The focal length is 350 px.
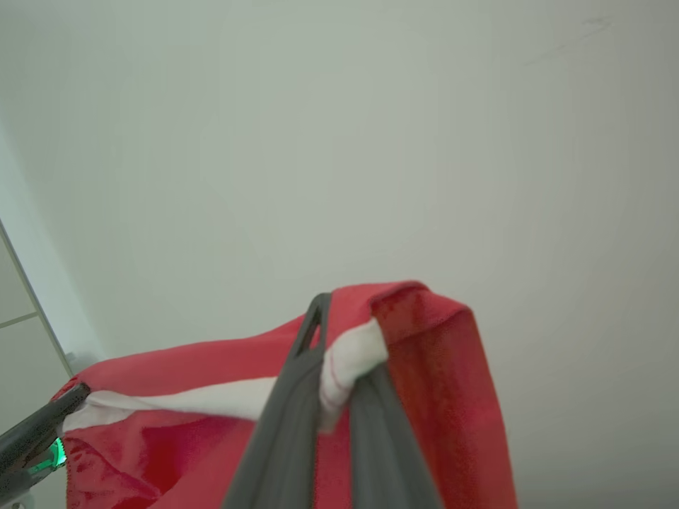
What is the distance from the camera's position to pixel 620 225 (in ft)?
1.245

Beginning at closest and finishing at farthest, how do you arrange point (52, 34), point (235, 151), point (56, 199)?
point (235, 151) < point (52, 34) < point (56, 199)

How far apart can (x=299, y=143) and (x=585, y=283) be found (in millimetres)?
399

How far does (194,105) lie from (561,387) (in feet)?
2.099

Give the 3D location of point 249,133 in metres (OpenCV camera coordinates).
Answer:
(-0.126, -0.168, 0.482)

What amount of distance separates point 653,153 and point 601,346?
230mm

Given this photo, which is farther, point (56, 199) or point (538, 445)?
point (56, 199)

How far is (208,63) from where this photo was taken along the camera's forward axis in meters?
0.475

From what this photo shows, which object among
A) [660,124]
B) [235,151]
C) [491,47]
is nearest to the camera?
[660,124]

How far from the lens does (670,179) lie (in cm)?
34.6

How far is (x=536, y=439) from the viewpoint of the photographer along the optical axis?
0.500 m

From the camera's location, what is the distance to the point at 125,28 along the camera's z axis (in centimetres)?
51.3

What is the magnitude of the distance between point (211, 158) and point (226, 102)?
0.082 meters

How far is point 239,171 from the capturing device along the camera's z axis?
505mm

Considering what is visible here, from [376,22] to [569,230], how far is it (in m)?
0.336

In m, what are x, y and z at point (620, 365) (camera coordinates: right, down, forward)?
(0.342, 0.135, 0.417)

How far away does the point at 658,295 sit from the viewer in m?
0.378

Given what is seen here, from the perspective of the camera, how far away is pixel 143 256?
0.639 metres

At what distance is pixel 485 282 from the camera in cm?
46.7

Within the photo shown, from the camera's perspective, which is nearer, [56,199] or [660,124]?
[660,124]

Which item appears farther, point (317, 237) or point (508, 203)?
point (317, 237)

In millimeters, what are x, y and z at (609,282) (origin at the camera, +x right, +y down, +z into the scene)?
(314, 33, 401)

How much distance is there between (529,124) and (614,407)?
37.0cm
